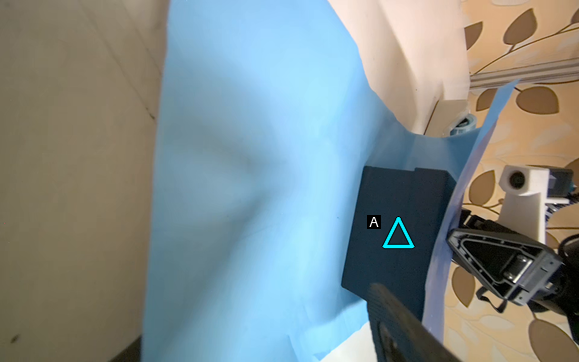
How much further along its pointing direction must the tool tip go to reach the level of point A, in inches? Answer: It's 3.1 inches.
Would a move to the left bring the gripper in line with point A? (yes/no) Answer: no
